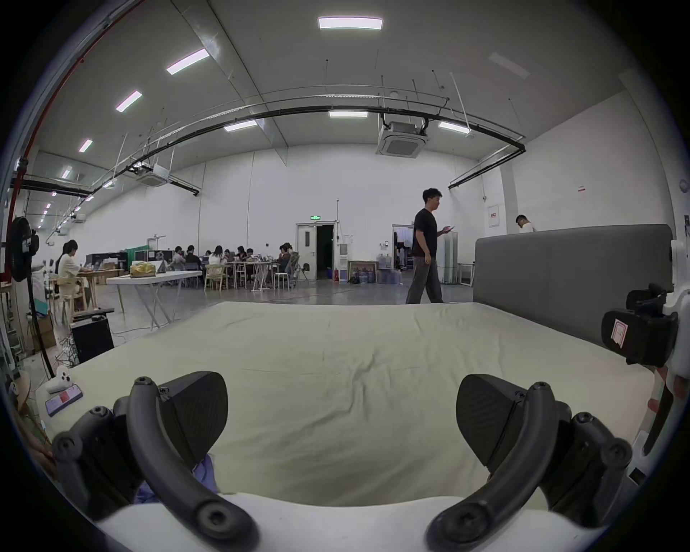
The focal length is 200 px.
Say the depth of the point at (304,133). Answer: 615.0 centimeters
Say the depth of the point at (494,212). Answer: 680.6 centimeters
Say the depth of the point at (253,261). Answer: 498.4 centimeters
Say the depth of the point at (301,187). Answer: 718.1 centimeters
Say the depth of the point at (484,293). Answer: 128.6 centimeters
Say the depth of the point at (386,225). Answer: 745.0 centimeters
